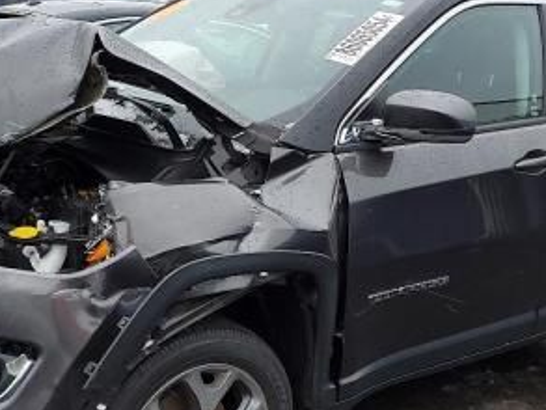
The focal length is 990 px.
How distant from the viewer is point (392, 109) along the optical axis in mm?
3331

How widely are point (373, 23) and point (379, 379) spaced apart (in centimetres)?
132

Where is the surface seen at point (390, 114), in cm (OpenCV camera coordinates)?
(39, -30, 334)

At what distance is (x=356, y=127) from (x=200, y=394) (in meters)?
1.07

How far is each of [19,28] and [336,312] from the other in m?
1.44

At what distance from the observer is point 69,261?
2832 millimetres

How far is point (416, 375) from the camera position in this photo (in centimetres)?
379

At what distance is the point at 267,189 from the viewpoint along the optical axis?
3.22 meters

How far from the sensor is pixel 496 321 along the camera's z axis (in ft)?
13.2

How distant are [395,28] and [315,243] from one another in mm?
964

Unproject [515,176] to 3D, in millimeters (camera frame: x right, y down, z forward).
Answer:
(934, -109, 3889)

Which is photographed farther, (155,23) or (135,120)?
(155,23)

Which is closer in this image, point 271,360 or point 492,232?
point 271,360

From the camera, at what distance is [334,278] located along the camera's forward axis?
10.7ft

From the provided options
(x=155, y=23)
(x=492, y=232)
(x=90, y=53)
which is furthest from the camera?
(x=155, y=23)

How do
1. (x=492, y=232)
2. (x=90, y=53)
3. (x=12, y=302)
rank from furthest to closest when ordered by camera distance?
(x=492, y=232) → (x=90, y=53) → (x=12, y=302)

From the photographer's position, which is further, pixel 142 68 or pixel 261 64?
pixel 261 64

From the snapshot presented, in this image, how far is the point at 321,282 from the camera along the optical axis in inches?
127

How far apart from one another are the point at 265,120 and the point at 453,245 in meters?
0.84

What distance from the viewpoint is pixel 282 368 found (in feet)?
10.6

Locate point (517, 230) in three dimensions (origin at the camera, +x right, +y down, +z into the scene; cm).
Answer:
(95, 10, 392)

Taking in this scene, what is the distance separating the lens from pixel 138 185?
298cm

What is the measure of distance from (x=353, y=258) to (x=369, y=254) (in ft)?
0.26
